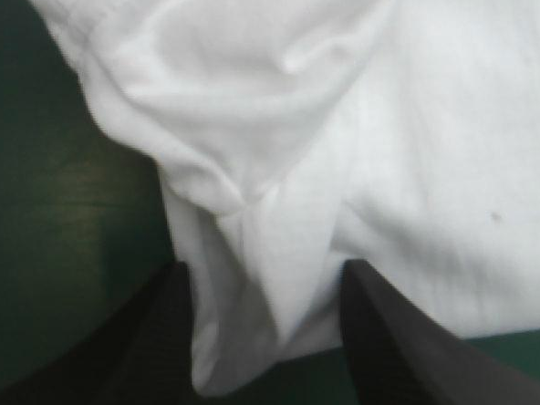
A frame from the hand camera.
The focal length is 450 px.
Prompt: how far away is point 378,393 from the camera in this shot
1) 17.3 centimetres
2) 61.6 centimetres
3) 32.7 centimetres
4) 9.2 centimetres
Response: 4

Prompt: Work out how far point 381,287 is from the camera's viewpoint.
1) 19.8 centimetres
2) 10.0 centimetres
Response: 2

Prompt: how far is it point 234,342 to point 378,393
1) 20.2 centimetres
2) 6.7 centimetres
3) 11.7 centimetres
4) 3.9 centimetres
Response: 4

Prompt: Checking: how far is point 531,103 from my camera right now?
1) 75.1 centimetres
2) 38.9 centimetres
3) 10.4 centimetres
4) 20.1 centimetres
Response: 3

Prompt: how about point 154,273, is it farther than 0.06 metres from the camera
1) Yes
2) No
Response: 1

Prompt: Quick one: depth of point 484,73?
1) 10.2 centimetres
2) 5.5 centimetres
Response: 1

